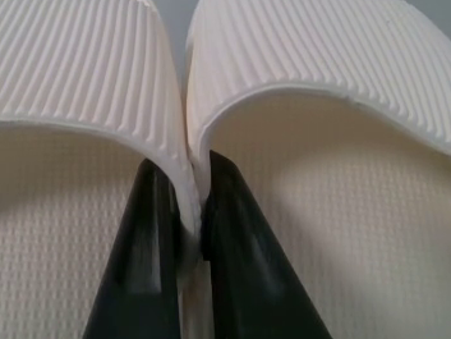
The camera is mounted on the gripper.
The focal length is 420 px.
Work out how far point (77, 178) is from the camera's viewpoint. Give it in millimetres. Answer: 162 mm
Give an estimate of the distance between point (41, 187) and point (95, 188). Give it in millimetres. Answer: 23 mm
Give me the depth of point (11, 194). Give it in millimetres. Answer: 157 mm
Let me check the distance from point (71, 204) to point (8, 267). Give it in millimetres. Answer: 33 mm
